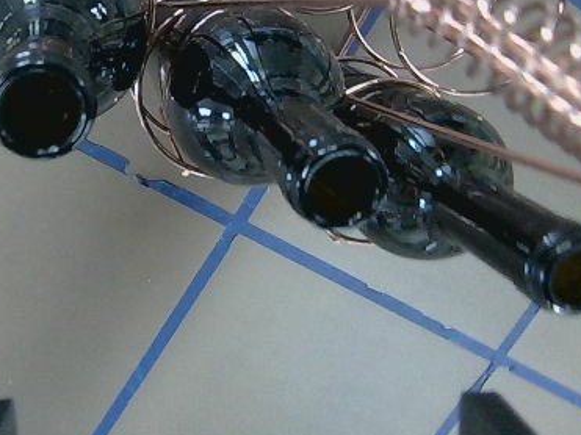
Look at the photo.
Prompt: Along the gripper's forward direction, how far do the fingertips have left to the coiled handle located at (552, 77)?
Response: 83 mm

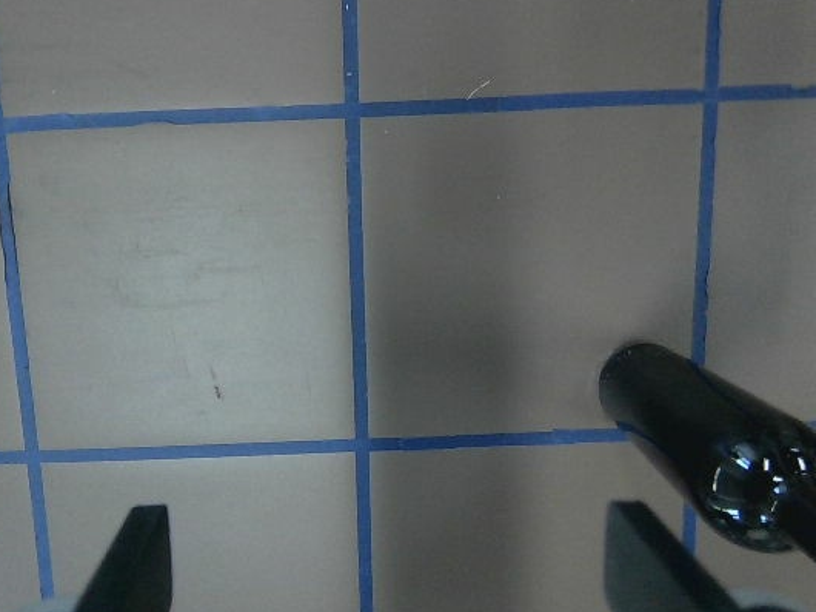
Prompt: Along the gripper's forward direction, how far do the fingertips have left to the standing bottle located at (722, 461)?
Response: 189 mm

